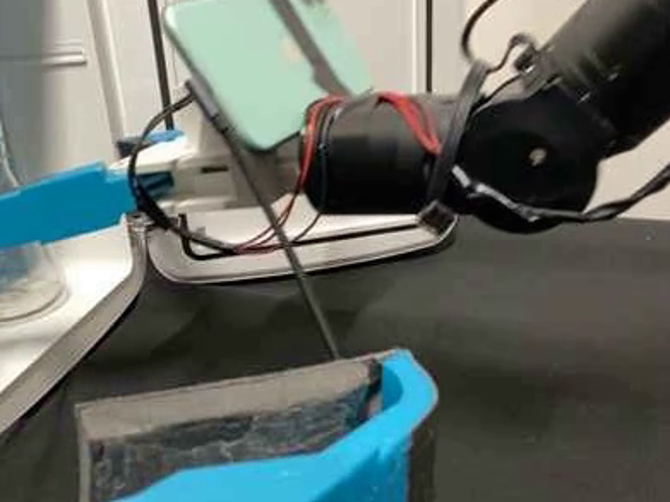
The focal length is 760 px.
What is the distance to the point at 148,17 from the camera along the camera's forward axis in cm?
55.2

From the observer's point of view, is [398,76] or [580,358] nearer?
[580,358]

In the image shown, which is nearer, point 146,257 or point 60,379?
point 60,379

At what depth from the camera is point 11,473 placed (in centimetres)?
39.4

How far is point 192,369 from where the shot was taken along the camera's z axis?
49.2cm

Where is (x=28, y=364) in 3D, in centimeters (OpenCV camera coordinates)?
(-18.4, 6.8, 45.0)

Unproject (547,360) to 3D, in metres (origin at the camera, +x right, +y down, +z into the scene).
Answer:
(0.133, 0.069, 0.485)

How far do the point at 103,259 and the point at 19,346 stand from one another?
5.23 inches

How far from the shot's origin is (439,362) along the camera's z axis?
48.8 centimetres

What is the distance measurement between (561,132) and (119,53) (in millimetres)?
336

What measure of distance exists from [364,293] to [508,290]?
10.8 cm

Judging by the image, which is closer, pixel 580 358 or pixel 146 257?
pixel 580 358

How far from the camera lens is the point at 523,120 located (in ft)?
1.16

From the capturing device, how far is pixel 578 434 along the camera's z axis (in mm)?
410

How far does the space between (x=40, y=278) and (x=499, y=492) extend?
0.36 m

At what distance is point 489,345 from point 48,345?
284 mm

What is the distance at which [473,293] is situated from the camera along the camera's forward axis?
582 mm

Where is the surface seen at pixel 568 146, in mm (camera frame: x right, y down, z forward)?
(104, -46, 353)

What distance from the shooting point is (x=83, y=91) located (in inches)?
21.75

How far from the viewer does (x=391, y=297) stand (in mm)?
586

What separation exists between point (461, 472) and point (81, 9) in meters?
0.40
